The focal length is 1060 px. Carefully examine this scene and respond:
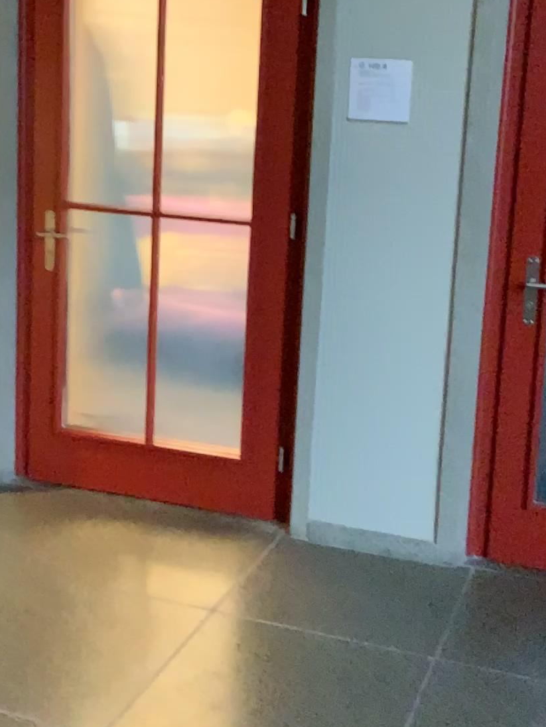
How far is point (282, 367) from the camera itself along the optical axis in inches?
151

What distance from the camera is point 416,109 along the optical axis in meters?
3.39

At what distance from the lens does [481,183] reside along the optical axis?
3.42 metres

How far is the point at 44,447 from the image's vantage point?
421 cm

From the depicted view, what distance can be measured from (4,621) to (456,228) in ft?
5.97

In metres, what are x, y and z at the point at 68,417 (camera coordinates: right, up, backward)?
(-0.79, -0.20, -4.22)

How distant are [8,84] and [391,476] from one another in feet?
6.66

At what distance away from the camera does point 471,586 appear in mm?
3489

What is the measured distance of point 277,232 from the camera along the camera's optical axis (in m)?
3.73

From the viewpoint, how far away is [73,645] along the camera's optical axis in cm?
304

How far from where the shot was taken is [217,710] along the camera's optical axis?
2.79m

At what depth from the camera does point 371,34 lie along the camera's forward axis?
339 cm

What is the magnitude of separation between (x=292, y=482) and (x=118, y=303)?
4.26ft

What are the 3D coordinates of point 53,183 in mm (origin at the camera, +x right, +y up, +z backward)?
(-822, 675, -3975)

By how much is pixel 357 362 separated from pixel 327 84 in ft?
3.14

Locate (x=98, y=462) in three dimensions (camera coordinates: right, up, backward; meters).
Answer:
(-0.66, -0.37, -4.16)
